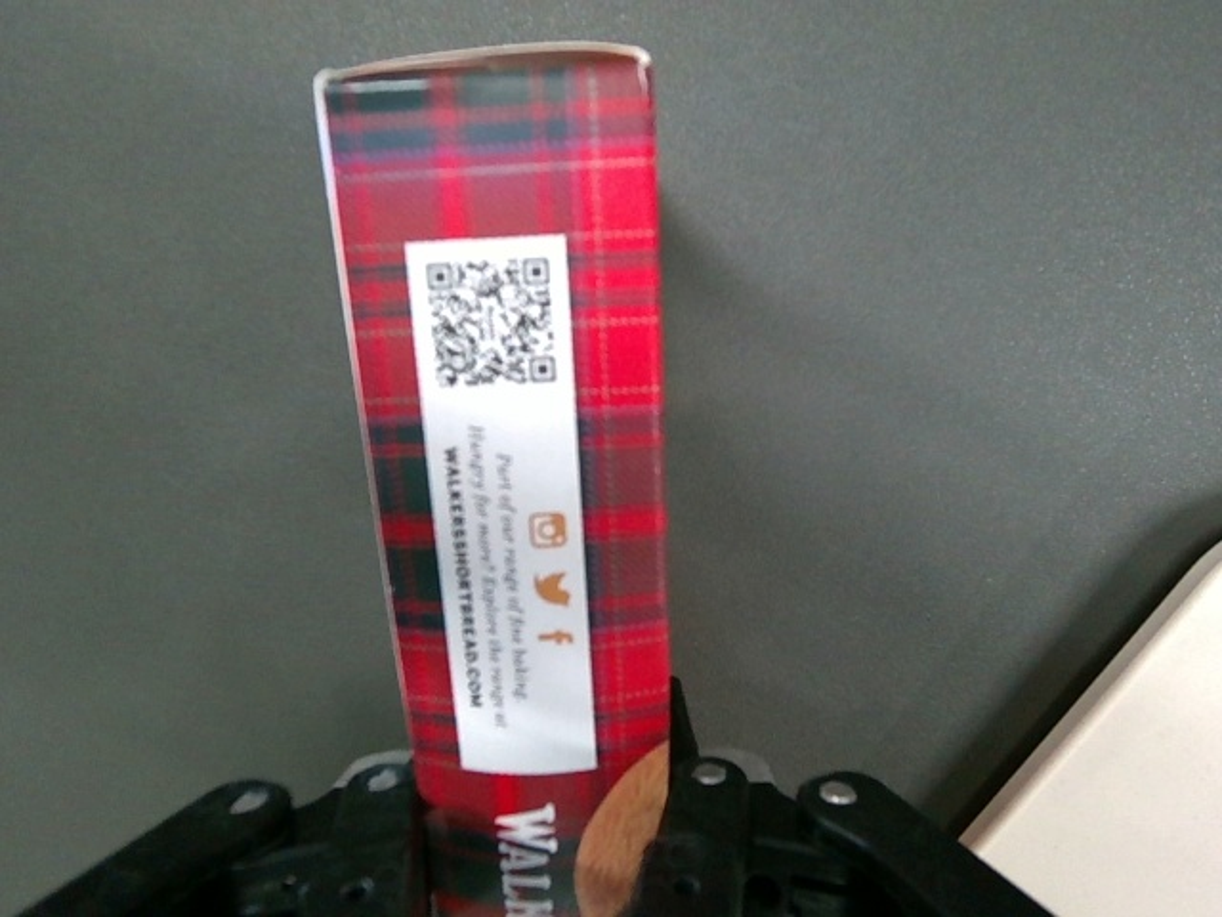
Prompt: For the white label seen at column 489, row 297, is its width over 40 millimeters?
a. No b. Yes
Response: a

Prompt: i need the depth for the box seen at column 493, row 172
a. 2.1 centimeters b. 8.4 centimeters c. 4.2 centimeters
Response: b

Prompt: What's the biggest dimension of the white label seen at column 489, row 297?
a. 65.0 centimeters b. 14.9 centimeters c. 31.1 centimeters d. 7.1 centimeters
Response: d

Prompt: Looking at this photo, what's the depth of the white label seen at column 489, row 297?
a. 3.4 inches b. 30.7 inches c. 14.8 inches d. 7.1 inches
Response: a

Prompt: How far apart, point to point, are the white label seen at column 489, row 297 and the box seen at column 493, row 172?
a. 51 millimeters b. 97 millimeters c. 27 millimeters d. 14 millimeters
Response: d

